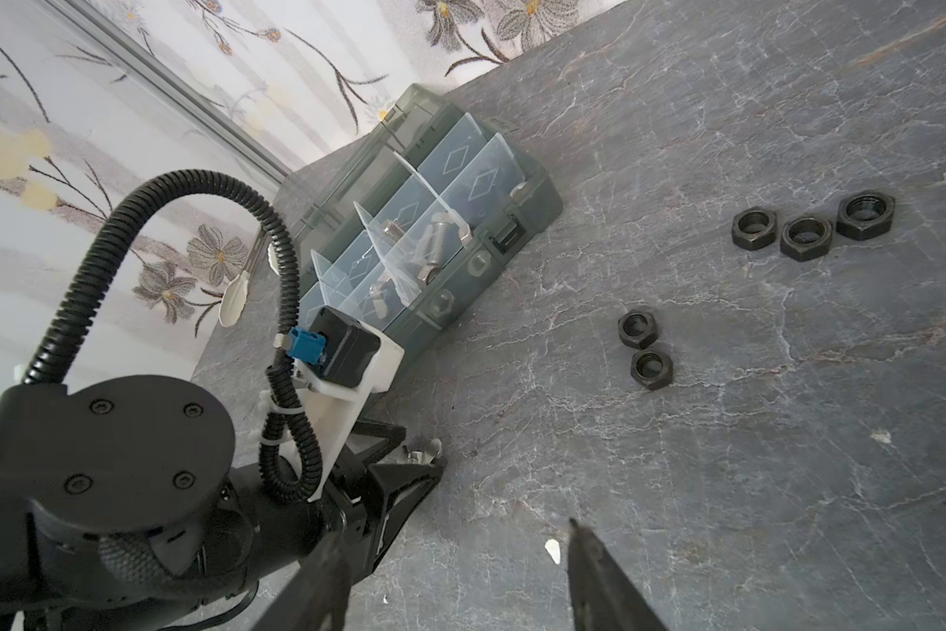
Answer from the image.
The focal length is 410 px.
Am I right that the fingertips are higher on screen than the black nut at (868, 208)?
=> No.
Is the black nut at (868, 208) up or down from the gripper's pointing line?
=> Up.
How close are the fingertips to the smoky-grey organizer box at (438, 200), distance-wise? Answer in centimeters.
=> 30.5 cm.
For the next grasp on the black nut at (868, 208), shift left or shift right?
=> Right.
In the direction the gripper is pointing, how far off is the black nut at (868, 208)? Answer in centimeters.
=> 15.3 cm.
